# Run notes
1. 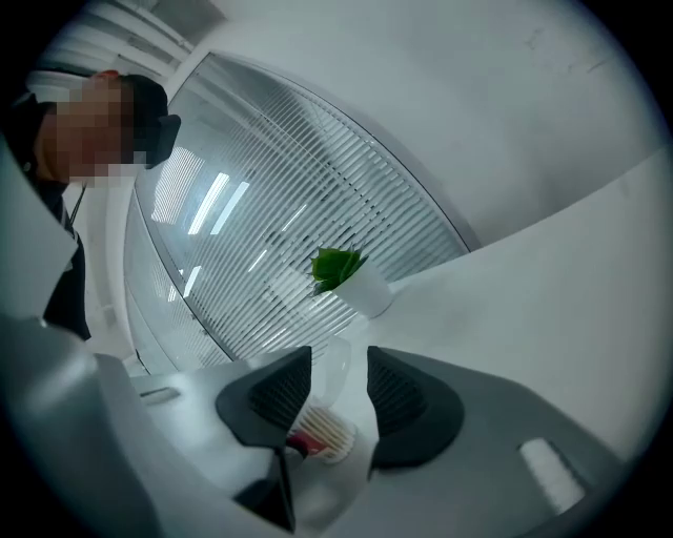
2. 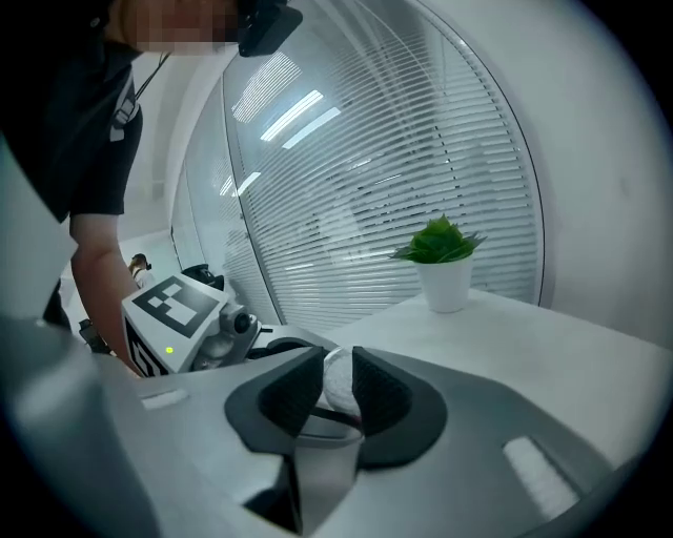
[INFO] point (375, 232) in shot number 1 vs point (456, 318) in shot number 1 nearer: point (456, 318) in shot number 1
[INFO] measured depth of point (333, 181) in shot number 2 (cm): 49
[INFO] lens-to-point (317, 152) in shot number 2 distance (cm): 49
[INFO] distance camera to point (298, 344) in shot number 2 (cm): 16
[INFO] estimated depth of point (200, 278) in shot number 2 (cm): 87
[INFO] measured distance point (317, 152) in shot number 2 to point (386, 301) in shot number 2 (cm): 57
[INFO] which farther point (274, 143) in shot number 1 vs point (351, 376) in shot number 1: point (274, 143) in shot number 1
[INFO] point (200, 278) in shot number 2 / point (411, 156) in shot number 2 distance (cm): 129
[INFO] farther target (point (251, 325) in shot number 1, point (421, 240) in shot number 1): point (251, 325) in shot number 1
